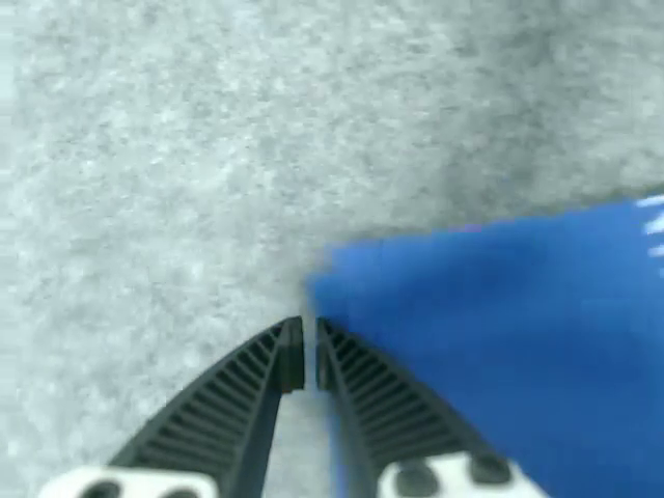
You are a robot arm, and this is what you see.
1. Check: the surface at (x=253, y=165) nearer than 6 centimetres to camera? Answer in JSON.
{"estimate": false}
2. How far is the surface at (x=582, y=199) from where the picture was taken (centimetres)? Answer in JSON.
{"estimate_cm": 12}
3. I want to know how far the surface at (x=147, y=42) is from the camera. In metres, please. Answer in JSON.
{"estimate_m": 0.17}
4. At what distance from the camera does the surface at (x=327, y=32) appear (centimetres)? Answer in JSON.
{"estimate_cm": 15}
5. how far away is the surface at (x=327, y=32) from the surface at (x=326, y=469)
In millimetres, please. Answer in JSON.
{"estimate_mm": 134}
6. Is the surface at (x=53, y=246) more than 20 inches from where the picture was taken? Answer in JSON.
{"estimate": false}
